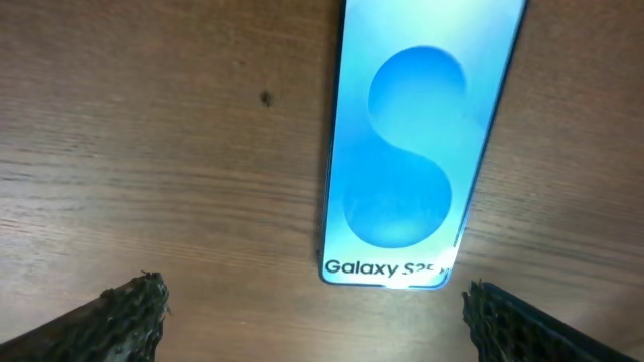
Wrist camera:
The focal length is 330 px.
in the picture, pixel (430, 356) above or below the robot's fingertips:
below
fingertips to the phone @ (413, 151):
right: 1.8 inches / up: 0.6 inches / forward: 3.1 inches
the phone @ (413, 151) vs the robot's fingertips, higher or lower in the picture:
higher
